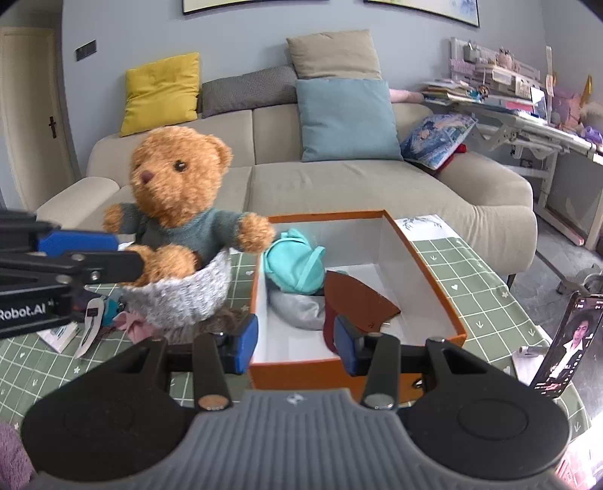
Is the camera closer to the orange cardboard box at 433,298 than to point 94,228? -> Yes.
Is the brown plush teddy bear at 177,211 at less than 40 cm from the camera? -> Yes.
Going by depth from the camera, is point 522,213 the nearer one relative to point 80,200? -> Yes.
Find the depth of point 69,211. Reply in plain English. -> The z-distance from the camera to point 69,211 is 87.5 cm.
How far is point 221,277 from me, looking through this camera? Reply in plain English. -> The camera depth at point 221,277 is 30.5 cm.
